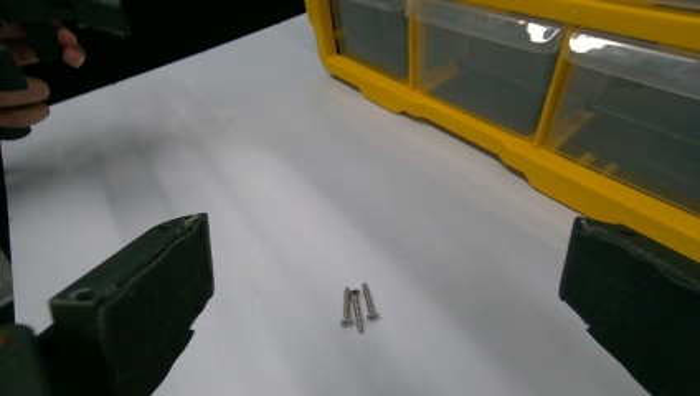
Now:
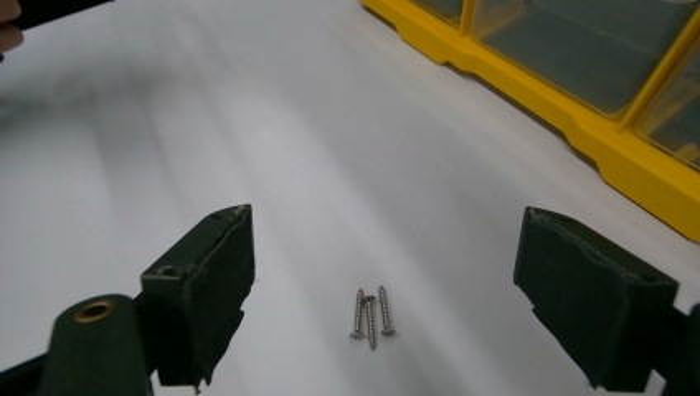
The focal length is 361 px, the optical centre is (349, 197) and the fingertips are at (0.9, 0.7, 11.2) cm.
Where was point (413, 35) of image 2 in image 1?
[374, 93]
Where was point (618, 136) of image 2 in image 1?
[535, 151]
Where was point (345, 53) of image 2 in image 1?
[319, 111]
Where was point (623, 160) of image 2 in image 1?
[543, 169]
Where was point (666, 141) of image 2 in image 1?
[570, 151]
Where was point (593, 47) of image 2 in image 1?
[505, 89]
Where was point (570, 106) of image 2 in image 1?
[498, 133]
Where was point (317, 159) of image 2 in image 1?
[302, 191]
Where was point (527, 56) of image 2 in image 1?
[462, 101]
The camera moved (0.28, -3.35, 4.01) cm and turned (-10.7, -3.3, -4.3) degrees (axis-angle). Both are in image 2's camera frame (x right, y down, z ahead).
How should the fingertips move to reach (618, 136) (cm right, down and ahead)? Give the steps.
In image 1: (535, 151)
Lens distortion: small
With the camera's turn undone = (535, 151) rotated by (10.7, 3.3, 4.3) degrees = (576, 94)
Shift in x = 576 - 618 = -42 px
Pixels from centre = 576 - 349 = 227 px
Depth = (focal length * move right - pixels from centre * move ahead) / shift = (361 * 0.28 - 227 * 4.01) / (-42) = (101.08 - 910.27) / (-42) = -809.19 / (-42) = 19.3 cm
Right of the camera: about 14.6 cm
Down from the camera: about -3.3 cm
Offset = (right, down, depth) - fingertips = (14.6, -3.3, 19.3) - (0.9, 0.7, 11.2) = (13.7, -4.0, 8.1) cm
Between the fingers? no
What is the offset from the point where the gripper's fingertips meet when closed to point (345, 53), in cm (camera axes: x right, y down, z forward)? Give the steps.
In image 1: (319, 111)
Lens distortion: small
With the camera's turn undone = (319, 111) rotated by (10.7, 3.3, 4.3) degrees = (348, 35)
Shift in y = 35 - 53 = -18 px
Pixels from centre = 35 - 197 = -162 px
Depth = (focal length * move down - pixels from centre * move ahead) / shift = (361 * (-3.35) - (-162) * 4.01) / (-18) = (-1209.35 - (-649.62)) / (-18) = -559.73 / (-18) = 31.1 cm
Right of the camera = (x - centre x) * depth / focal length = (345 - 349) * 31.1 / 361 = -0.3 cm
Down from the camera = (y - centre y) * depth / focal length = (53 - 197) * 31.1 / 361 = -12.4 cm
Offset = (right, down, depth) - fingertips = (-0.3, -12.4, 31.1) - (0.9, 0.7, 11.2) = (-1.2, -13.1, 19.9) cm
Between the fingers? no
